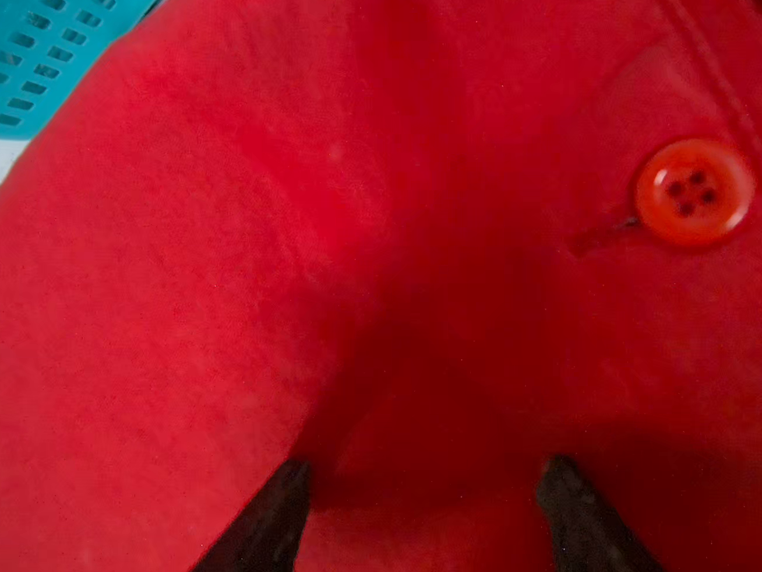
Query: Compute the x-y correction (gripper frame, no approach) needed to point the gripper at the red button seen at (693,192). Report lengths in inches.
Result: Aligning the claw with the red button seen at (693,192) in the end effector's frame takes 2.2 in to the right and 2.5 in up.
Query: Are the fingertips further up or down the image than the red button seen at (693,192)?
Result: The fingertips are further down in the image.
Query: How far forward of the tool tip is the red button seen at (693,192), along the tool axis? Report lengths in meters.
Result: The along-axis distance from the fingertips to the red button seen at (693,192) works out to 0.014 m.
